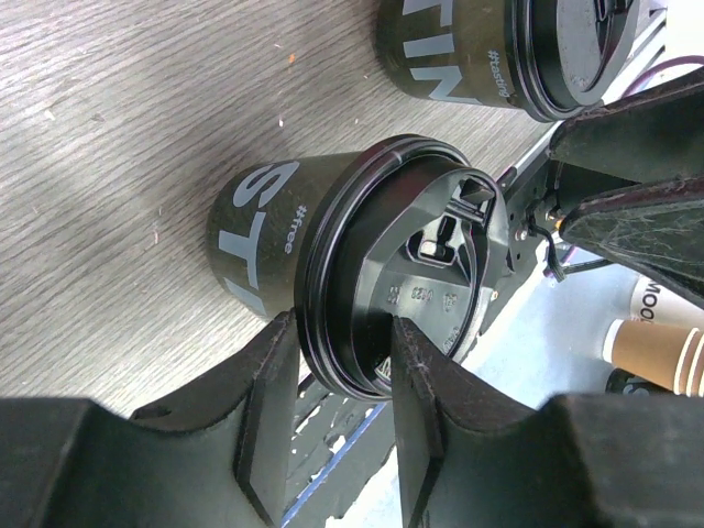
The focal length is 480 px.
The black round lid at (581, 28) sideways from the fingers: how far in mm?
right by 97 mm
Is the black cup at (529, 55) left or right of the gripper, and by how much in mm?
right by 72 mm
